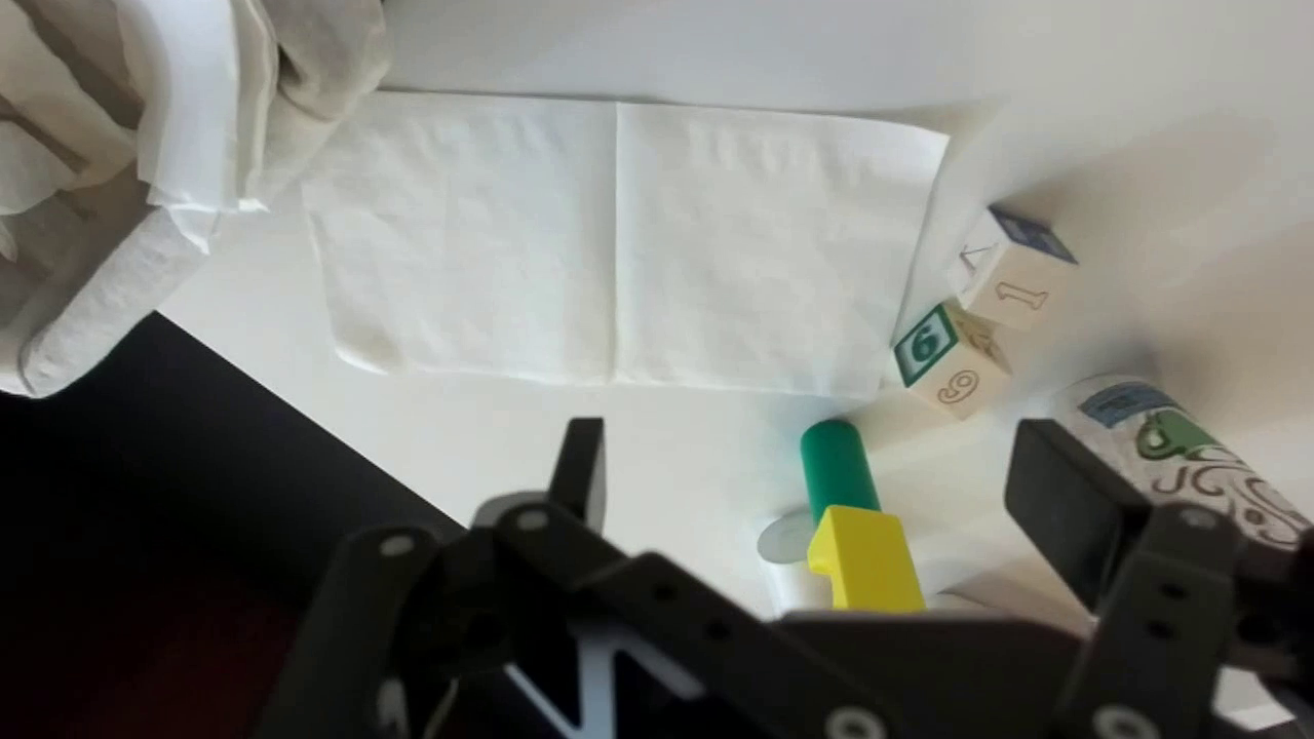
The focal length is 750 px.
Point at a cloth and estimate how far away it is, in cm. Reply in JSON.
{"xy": [463, 242], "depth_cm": 30.8}
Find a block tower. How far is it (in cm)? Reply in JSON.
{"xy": [873, 559], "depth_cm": 28.4}
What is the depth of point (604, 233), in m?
0.30
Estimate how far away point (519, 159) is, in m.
0.29
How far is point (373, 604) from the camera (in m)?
0.10
